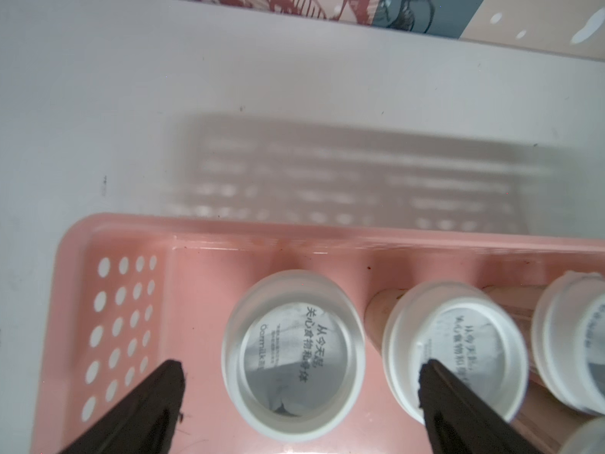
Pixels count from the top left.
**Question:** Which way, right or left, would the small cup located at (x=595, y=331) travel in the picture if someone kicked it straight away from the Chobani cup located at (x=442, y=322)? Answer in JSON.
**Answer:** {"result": "right"}

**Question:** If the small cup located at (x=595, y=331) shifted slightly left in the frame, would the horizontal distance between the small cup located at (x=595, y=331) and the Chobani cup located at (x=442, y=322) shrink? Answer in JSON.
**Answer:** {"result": "yes"}

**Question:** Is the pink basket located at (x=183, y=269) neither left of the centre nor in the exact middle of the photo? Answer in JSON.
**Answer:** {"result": "no"}

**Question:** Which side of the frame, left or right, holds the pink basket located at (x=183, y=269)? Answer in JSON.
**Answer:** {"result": "left"}

